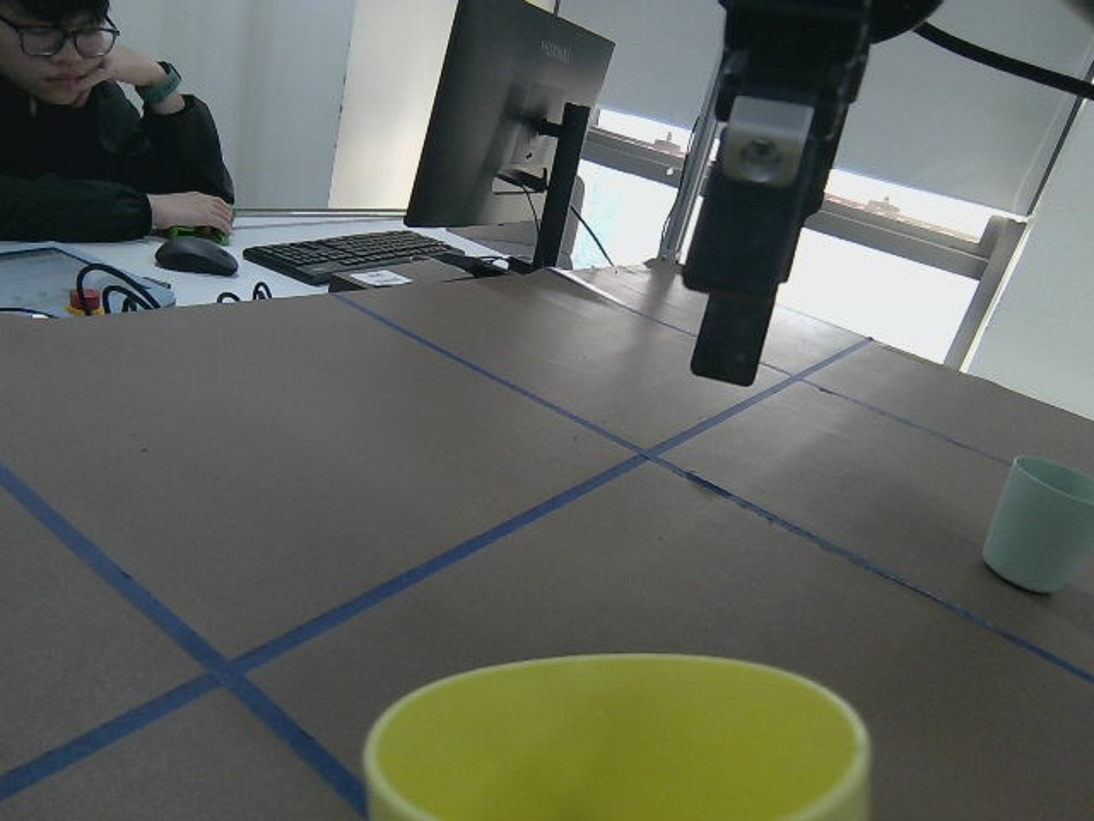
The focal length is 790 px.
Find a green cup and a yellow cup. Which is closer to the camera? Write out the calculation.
Green cup: at (1038, 543), depth ≈ 58.4 cm
Yellow cup: at (575, 736), depth ≈ 15.1 cm
Comparison: 15.1 < 58.4
Closer: yellow cup
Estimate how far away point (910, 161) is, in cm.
231.5
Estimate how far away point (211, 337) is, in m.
0.67
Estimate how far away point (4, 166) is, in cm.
119.3
